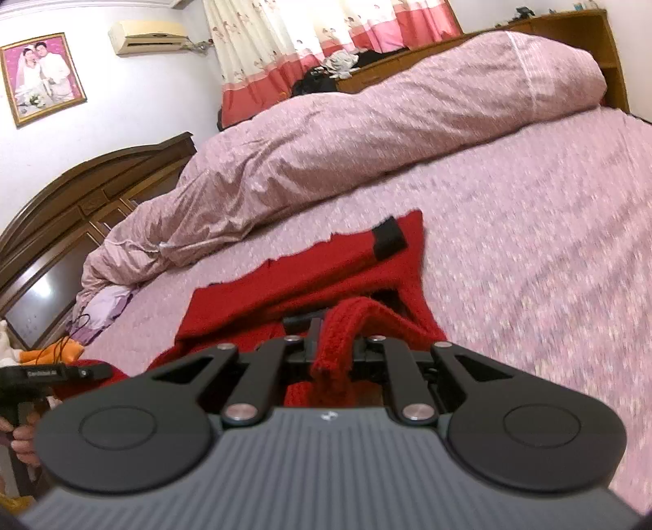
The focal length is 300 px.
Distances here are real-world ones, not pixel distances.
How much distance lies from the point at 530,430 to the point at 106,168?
78.83 inches

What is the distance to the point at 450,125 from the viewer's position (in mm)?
587

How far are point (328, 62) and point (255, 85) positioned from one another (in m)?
0.709

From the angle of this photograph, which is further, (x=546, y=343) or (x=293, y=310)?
(x=293, y=310)

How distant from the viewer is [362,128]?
64.9cm

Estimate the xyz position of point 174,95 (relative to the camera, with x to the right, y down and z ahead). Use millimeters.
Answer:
(-1322, -1311, 2076)

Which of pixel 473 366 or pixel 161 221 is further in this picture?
pixel 161 221

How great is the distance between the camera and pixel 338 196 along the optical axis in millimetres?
712

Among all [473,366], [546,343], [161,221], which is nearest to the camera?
[473,366]

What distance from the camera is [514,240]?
308 millimetres

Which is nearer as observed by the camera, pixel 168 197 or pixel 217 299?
pixel 217 299

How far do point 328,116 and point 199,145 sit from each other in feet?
6.468

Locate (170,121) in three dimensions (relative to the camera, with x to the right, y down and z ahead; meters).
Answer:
(-1.269, -1.022, 2.009)

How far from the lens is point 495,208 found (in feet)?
1.247

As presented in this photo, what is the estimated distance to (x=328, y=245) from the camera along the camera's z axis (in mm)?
513

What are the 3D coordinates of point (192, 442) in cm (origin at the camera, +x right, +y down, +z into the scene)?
(-2.6, 3.6, 4.3)

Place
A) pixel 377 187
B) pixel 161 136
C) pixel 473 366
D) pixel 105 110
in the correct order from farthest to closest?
1. pixel 161 136
2. pixel 105 110
3. pixel 377 187
4. pixel 473 366

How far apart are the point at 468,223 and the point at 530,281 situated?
15.2cm

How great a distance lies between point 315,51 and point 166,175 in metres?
1.799

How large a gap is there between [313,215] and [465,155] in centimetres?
36.4

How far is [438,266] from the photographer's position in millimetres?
345

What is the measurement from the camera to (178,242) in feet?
2.638

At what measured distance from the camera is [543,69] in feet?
1.632
